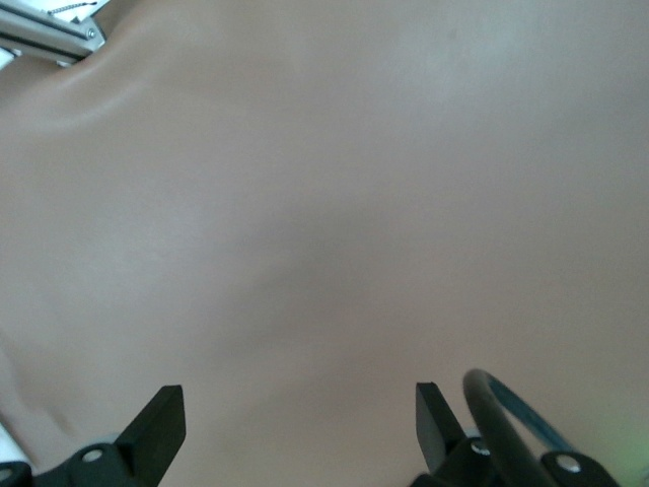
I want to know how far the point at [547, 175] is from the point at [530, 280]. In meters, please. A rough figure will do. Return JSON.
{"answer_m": 0.15}
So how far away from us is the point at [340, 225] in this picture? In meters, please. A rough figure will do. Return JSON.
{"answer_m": 0.56}
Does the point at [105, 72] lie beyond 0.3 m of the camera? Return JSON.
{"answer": true}
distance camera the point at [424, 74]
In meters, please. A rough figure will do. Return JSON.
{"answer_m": 0.50}
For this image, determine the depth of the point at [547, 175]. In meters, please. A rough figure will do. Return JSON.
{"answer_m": 0.51}
